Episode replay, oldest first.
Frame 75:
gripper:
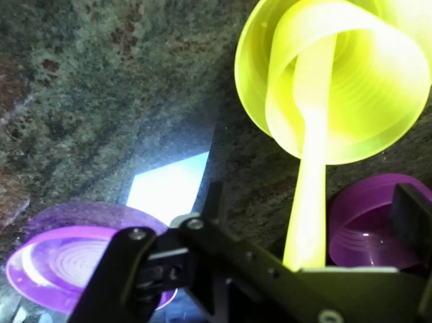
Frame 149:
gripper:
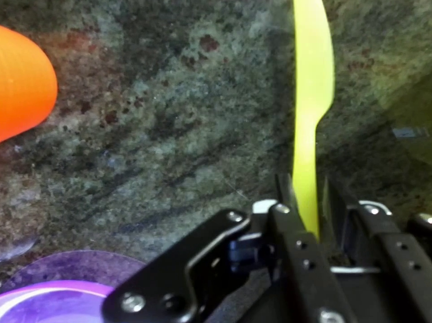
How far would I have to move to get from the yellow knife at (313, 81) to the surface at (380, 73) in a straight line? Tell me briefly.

Around 4.0 cm, point to point.

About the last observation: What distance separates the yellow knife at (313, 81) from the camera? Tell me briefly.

I'd say 19.1 cm.

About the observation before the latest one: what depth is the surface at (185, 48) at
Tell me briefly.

That's 23.0 cm.

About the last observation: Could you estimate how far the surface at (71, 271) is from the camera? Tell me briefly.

The depth is 24.3 cm.

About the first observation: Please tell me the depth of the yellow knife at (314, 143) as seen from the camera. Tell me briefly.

Its depth is about 17.0 cm.

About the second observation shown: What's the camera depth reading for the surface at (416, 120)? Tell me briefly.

The surface at (416, 120) sits about 19.3 cm away.

